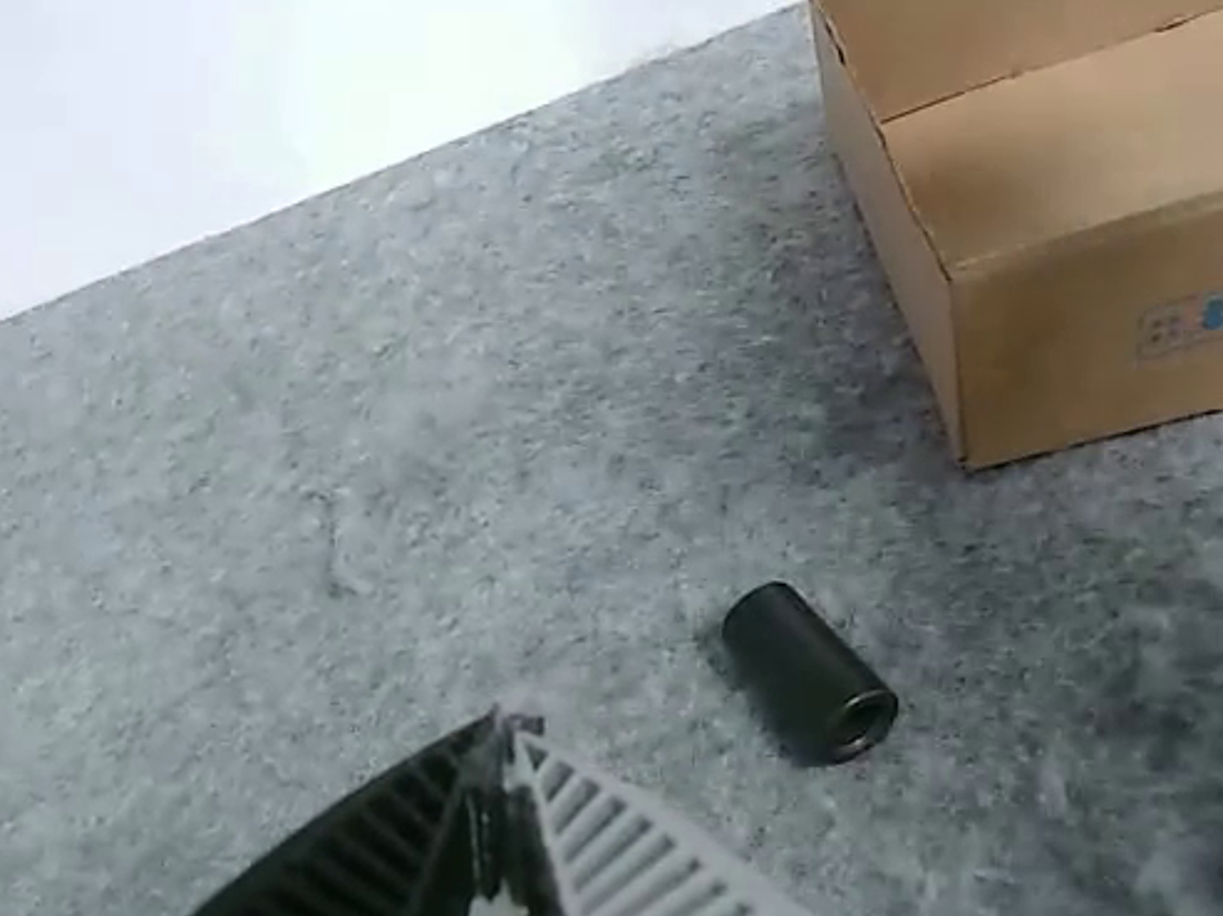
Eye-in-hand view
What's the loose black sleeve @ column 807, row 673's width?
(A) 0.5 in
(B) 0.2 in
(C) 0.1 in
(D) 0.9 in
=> (D) 0.9 in
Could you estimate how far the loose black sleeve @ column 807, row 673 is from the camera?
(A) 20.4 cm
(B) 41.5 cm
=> (A) 20.4 cm
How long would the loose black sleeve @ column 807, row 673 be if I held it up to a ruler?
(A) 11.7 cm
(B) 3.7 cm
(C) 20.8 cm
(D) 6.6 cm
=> (B) 3.7 cm
